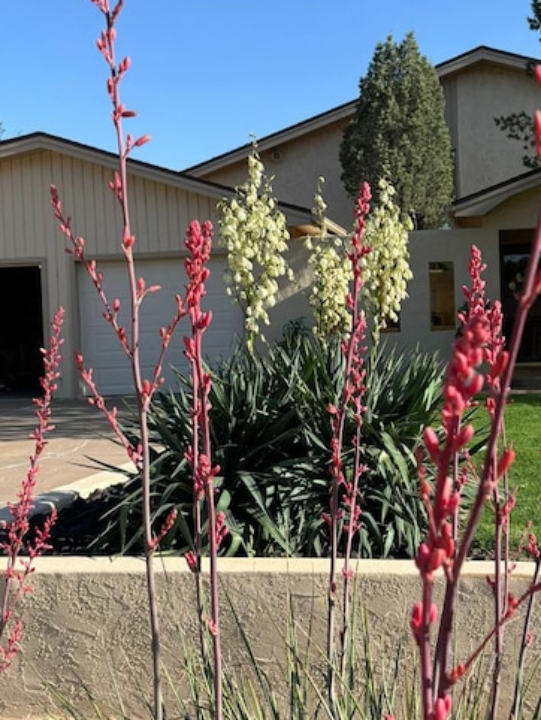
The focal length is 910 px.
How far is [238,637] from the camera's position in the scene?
3687mm

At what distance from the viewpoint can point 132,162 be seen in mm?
16133

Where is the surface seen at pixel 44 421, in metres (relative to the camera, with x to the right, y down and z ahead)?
(-0.53, 0.15, 2.21)

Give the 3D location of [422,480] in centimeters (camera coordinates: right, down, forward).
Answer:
(18, 15, 110)

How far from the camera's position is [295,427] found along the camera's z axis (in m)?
4.77

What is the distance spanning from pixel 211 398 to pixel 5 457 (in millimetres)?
5890

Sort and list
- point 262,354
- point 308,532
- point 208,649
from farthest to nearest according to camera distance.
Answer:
point 262,354 → point 308,532 → point 208,649

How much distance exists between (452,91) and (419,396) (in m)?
18.2

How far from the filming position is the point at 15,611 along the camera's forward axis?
3745 millimetres

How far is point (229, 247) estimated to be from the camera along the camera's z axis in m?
6.97

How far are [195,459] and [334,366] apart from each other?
377cm

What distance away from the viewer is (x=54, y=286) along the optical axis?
655 inches

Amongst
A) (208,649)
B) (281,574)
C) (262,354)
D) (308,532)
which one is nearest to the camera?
(208,649)

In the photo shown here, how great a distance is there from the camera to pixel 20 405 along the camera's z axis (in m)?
17.0

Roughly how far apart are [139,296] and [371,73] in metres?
19.7

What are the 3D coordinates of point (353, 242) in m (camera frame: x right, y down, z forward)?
(0.18, -0.26, 1.98)

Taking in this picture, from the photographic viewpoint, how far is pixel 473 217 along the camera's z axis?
49.1ft

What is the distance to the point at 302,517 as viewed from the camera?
14.3ft

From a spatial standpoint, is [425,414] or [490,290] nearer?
[425,414]

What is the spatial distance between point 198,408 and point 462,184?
2091 centimetres

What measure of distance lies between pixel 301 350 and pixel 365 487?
1.15 m

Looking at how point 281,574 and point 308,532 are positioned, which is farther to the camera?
point 308,532
